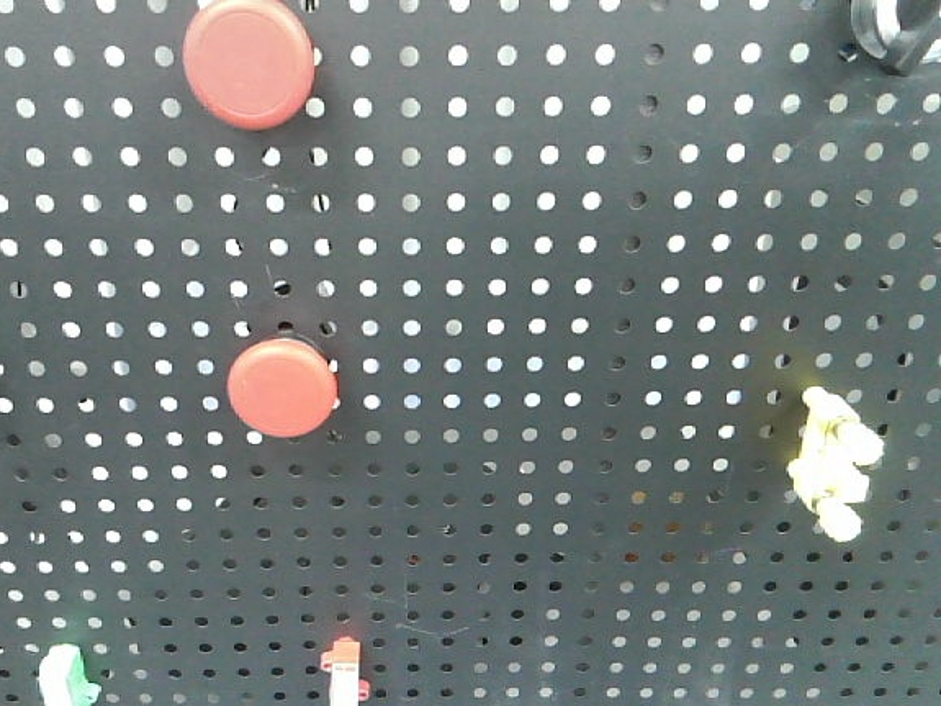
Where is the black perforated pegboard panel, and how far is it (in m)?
(575, 279), 0.294 m
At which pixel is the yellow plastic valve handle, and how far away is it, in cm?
(828, 477), 30.0 cm
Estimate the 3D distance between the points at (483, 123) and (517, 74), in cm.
1.9
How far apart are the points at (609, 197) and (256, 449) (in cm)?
16.6
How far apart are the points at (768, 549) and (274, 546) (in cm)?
21.5
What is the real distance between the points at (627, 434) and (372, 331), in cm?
11.1
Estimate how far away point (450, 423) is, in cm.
32.1
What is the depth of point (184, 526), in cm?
34.0
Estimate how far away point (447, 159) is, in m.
0.277
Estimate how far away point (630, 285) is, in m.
0.297
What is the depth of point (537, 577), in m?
0.358
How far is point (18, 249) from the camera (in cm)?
28.9
